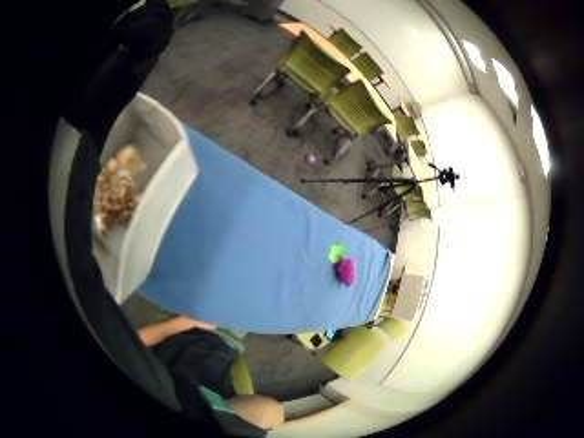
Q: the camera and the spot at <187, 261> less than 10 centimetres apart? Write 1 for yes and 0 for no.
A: 0
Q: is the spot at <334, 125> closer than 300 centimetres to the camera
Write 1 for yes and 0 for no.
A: 1
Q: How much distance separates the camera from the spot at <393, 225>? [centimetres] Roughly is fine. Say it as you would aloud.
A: Two hundred twenty centimetres
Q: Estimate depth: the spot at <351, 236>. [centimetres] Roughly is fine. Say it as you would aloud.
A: Fifty-four centimetres
